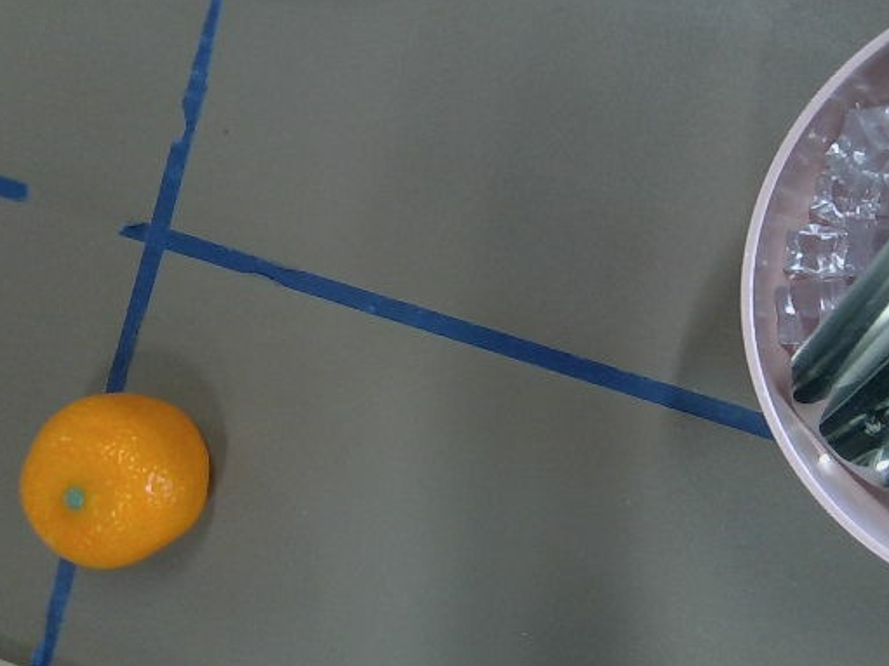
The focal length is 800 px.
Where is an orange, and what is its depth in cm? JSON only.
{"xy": [115, 475], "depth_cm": 34.3}
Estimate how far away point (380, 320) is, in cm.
37.5
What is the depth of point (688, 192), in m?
0.355
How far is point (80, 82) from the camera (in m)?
0.392
